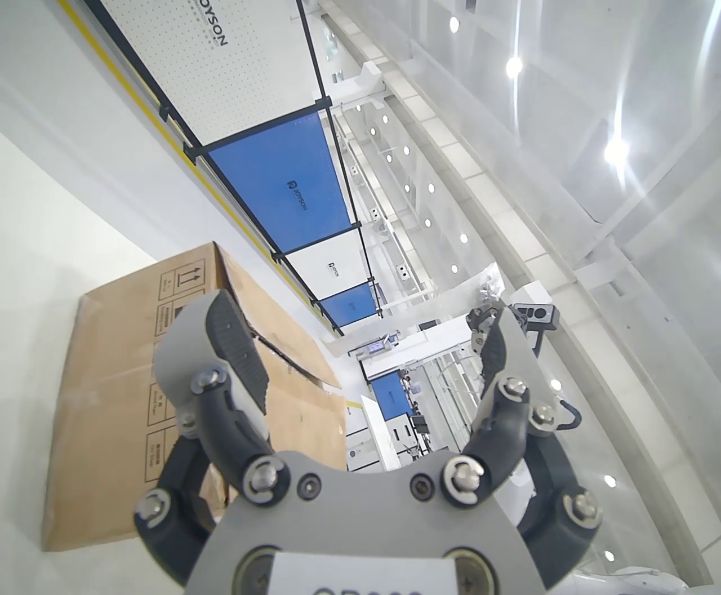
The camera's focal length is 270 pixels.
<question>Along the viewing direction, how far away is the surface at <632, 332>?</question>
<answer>669.3 centimetres</answer>
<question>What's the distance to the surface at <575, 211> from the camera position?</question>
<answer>718.2 centimetres</answer>
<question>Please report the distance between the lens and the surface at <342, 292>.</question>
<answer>463.2 centimetres</answer>
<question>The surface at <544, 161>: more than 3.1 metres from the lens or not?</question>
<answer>yes</answer>
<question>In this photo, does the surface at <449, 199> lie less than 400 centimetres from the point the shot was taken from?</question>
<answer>no</answer>
